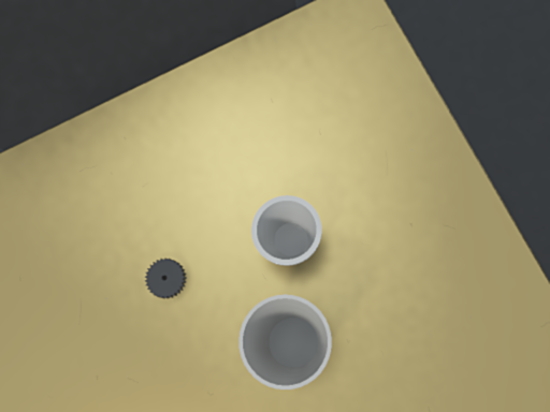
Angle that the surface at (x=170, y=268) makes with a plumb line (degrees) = 89
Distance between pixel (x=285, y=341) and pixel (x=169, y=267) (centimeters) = 13.3
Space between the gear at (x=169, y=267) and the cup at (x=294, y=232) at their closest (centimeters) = 8.3
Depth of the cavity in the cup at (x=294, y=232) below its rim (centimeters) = 5.3
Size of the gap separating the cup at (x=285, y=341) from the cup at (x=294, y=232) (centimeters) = 3.4
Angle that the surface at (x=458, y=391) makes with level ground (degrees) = 0
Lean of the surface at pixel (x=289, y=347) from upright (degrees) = 90
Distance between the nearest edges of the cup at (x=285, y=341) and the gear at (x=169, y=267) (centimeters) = 9.2
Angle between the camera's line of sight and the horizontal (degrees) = 76
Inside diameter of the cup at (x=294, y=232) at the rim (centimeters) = 5.4
